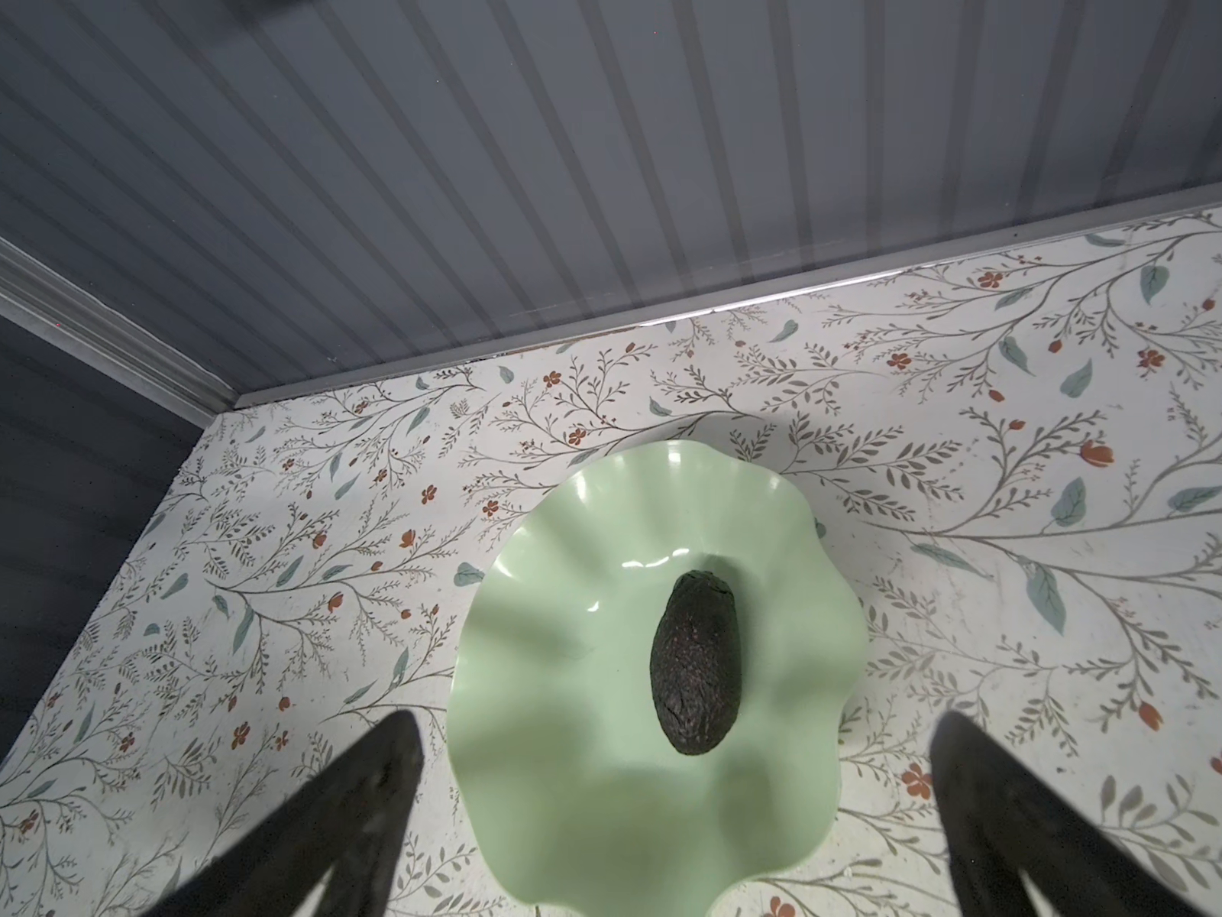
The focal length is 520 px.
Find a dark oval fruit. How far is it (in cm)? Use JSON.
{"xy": [696, 666], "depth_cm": 26.5}
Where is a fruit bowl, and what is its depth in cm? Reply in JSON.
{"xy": [619, 826], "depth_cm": 26.2}
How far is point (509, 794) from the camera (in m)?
0.277
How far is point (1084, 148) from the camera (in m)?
0.373
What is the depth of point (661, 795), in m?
0.274
